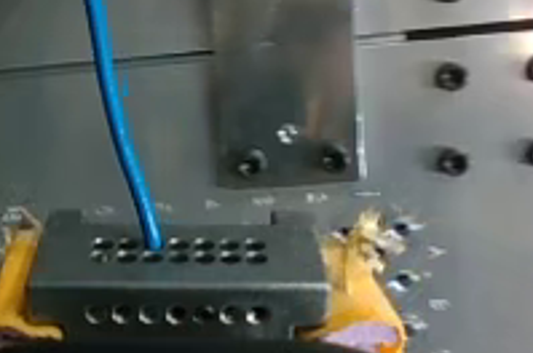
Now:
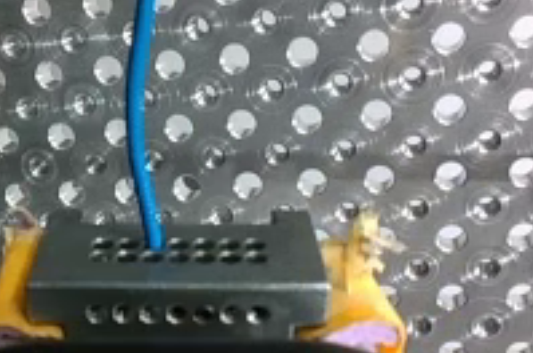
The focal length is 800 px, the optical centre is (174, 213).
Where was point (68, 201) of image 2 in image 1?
out of view
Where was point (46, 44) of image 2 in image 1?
out of view
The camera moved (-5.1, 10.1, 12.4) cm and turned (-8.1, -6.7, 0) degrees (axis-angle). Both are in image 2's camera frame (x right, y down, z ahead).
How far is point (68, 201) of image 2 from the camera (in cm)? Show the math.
Same point in image 1: out of view, so can't triangulate
Estimated depth ≈ 27.1 cm
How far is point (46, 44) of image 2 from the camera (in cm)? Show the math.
Same point in image 1: out of view, so can't triangulate
Estimated depth ≈ 25.2 cm
